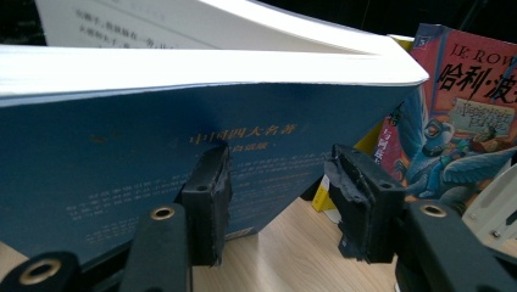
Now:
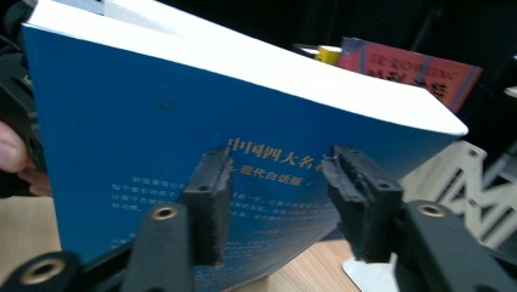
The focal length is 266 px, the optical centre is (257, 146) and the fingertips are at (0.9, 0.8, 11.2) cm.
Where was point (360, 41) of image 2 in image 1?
[443, 29]
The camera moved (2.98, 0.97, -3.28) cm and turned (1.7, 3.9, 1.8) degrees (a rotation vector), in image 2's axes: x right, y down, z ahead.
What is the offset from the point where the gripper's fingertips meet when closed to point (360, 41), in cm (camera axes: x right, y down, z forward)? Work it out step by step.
Same point in image 1: (443, 29)
Lens distortion: small
With the camera's turn undone = (443, 29) rotated by (-1.7, -3.9, -1.8) degrees = (412, 38)
Parallax in x = 412 - 360 = 52 px
Pixels from centre = 412 - 257 = 155 px
Depth = (focal length × move right - pixels from centre × move ahead) / parallax = (266 × 2.98 - 155 × (-3.28)) / 52 = (792.68 - (-508.4)) / 52 = 1301.08 / 52 = 25.0 cm
Right of the camera ≈ 9.8 cm
Down from the camera ≈ -10.0 cm
From the fingertips = (right, down, depth) - fingertips = (9.8, -10.0, 25.0) - (0.9, 0.8, 11.2) = (8.9, -10.8, 13.8) cm
Between the fingers? no
